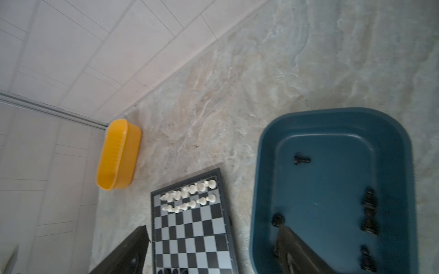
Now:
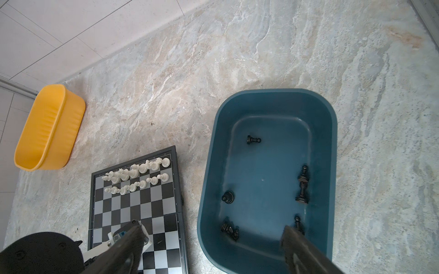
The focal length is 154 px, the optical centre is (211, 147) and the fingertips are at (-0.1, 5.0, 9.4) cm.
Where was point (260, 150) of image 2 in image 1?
[311, 171]
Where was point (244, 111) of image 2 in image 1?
[288, 131]
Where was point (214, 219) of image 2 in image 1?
[265, 243]
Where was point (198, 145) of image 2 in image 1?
[242, 166]
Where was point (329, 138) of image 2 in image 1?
[400, 161]
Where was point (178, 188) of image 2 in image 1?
[225, 209]
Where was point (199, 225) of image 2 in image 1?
[251, 249]
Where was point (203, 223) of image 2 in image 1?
[255, 247]
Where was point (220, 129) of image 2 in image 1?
[265, 151]
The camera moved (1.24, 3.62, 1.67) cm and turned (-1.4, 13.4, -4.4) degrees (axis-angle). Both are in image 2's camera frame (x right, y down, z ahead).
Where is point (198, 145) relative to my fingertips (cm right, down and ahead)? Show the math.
Same point in image 1: (242, 166)
Lens distortion: small, but non-square pixels can throw off triangulation
Estimated depth ≈ 32.9 cm
Right of the camera = (x - centre x) * depth / focal length = (198 - 211) * 32.9 / 154 = -2.8 cm
Down from the camera = (y - centre y) * depth / focal length = (145 - 147) * 32.9 / 154 = -0.4 cm
Offset = (right, down, depth) - fingertips = (-2.8, -0.4, 32.9) - (-0.1, 5.0, 9.4) = (-2.7, -5.4, 23.5) cm
Between the fingers? no
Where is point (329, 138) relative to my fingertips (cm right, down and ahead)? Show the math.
Same point in image 1: (400, 161)
Lens distortion: small, but non-square pixels can throw off triangulation
Estimated depth ≈ 19.7 cm
Right of the camera = (x - centre x) * depth / focal length = (329 - 211) * 19.7 / 154 = 15.1 cm
Down from the camera = (y - centre y) * depth / focal length = (138 - 147) * 19.7 / 154 = -1.2 cm
Offset = (right, down, depth) - fingertips = (15.1, -1.2, 19.7) - (-0.1, 5.0, 9.4) = (15.2, -6.2, 10.3) cm
Between the fingers? no
